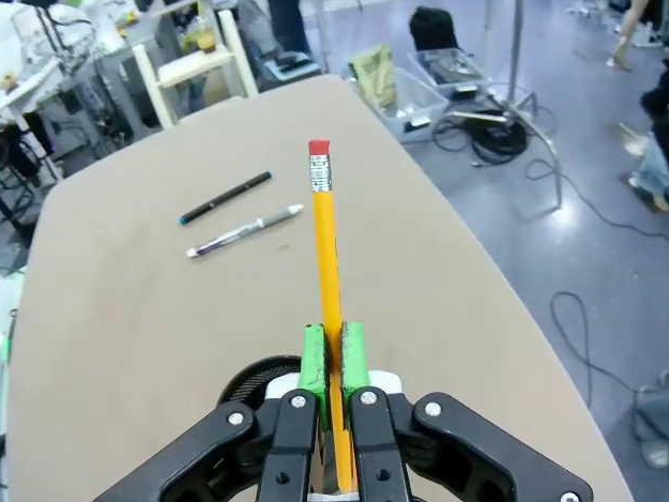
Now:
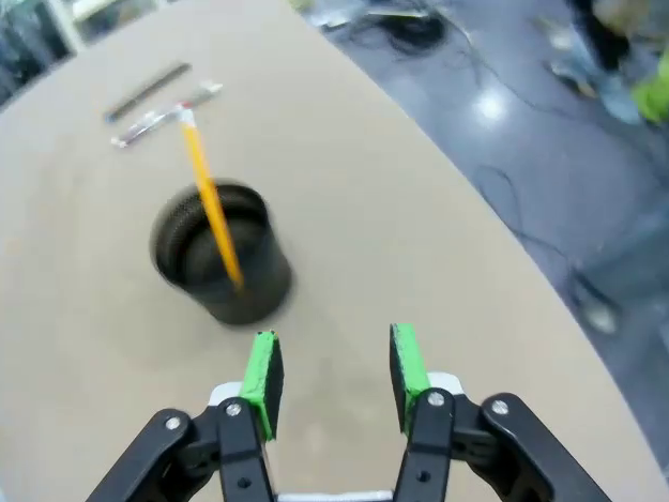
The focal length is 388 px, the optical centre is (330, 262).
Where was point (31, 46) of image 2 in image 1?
[116, 98]
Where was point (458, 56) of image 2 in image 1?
[537, 164]
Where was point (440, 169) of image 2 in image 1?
[525, 338]
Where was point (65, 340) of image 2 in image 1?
[106, 447]
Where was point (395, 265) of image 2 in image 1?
hidden
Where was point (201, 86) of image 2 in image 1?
[281, 204]
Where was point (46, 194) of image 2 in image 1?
[107, 284]
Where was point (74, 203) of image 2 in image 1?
[134, 305]
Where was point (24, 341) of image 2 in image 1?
[62, 431]
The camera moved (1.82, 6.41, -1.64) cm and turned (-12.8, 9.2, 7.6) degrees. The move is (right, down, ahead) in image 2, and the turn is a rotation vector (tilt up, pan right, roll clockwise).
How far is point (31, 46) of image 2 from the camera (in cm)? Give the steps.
Match in image 1: (116, 98)
Lens distortion: too large to triangulate
Depth by eye ~ 148.5 cm
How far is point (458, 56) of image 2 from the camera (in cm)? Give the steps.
Match in image 1: (537, 164)
Lens distortion: too large to triangulate
Depth by eye ~ 168.4 cm
